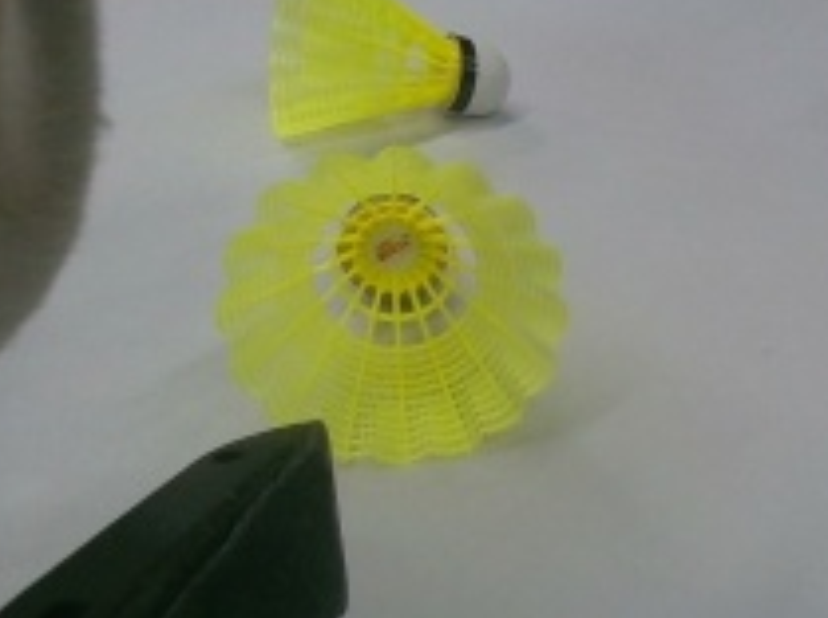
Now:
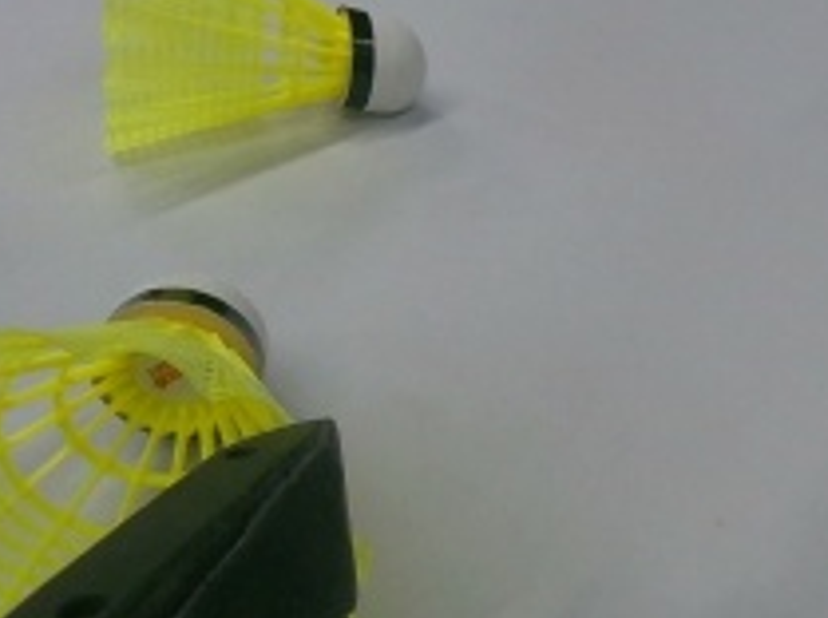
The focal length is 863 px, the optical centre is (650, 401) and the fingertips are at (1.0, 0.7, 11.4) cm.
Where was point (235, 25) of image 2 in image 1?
[374, 41]
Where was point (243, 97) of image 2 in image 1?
[378, 96]
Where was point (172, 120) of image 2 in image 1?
[326, 112]
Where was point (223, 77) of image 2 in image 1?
[365, 80]
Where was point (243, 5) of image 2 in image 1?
[381, 27]
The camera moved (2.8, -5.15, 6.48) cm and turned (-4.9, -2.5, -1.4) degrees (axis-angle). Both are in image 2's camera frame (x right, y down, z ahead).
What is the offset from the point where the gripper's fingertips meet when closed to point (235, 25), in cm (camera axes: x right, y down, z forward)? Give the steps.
In image 1: (374, 41)
Lens distortion: small
Without the rotation = (374, 41) rotated by (4.9, 2.5, 1.4) degrees = (415, -50)
Parallax in x = 415 - 235 = 180 px
Pixels from centre = 415 - 650 = -235 px
Depth = (focal length · move right - pixels from centre · move ahead) / parallax = (863 · 2.8 - (-235) · 6.48) / 180 = (2416.4 - (-1522.8)) / 180 = 3939.2 / 180 = 21.9 cm
Right of the camera = (x - centre x) · depth / focal length = (235 - 650) · 21.9 / 863 = -10.5 cm
Down from the camera = (y - centre y) · depth / focal length = (25 - 401) · 21.9 / 863 = -9.5 cm
Offset = (right, down, depth) - fingertips = (-10.5, -9.5, 21.9) - (1.0, 0.7, 11.4) = (-11.5, -10.2, 10.5) cm
Between the fingers? no
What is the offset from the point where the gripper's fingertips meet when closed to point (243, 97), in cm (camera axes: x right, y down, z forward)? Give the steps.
In image 1: (378, 96)
Lens distortion: small
Without the rotation = (378, 96) rotated by (4.9, 2.5, 1.4) degrees = (419, 8)
Parallax in x = 419 - 243 = 176 px
Pixels from centre = 419 - 650 = -231 px
Depth = (focal length · move right - pixels from centre · move ahead) / parallax = (863 · 2.8 - (-231) · 6.48) / 176 = (2416.4 - (-1496.88)) / 176 = 3913.28 / 176 = 22.2 cm
Right of the camera = (x - centre x) · depth / focal length = (243 - 650) · 22.2 / 863 = -10.5 cm
Down from the camera = (y - centre y) · depth / focal length = (97 - 401) · 22.2 / 863 = -7.8 cm
Offset = (right, down, depth) - fingertips = (-10.5, -7.8, 22.2) - (1.0, 0.7, 11.4) = (-11.5, -8.5, 10.8) cm
Between the fingers? no
